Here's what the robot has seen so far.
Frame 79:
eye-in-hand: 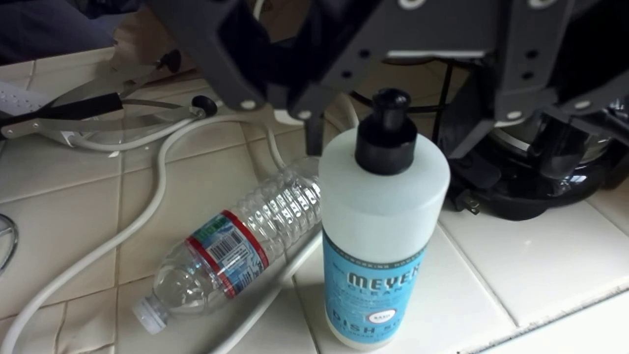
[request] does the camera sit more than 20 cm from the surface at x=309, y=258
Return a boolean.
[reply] True
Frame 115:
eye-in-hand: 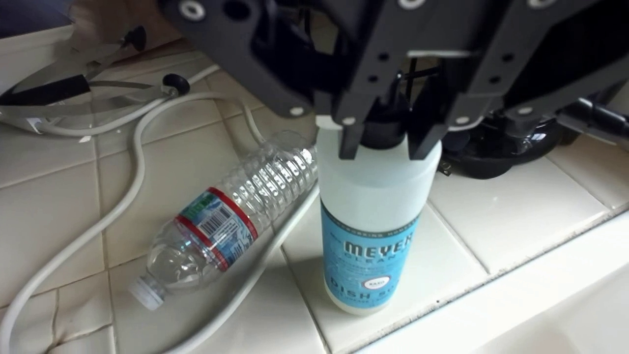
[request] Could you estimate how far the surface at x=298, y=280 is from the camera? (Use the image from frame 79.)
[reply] Roughly 24.9 cm.
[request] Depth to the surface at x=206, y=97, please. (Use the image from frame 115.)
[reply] I'd say 36.0 cm.
